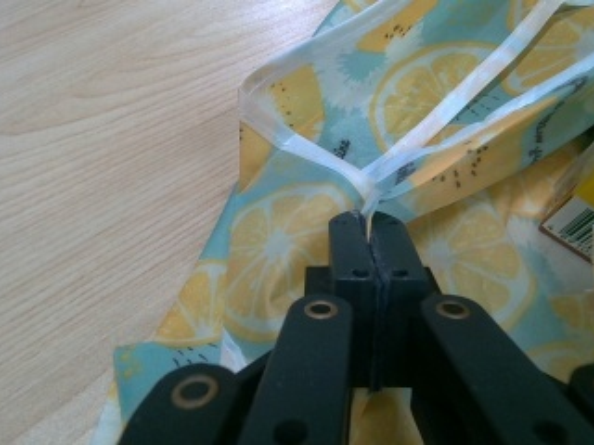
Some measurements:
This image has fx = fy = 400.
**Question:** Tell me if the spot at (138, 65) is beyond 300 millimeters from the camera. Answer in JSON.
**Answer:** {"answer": false}

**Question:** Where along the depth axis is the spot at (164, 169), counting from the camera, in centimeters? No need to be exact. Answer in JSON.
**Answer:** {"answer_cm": 15}

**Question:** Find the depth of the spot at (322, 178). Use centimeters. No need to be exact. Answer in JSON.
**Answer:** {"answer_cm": 12}

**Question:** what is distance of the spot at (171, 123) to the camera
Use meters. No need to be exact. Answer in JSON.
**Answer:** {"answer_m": 0.16}

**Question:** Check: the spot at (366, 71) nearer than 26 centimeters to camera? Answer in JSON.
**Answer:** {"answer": true}

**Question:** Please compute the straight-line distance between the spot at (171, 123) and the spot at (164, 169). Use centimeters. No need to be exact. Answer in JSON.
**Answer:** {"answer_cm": 2}

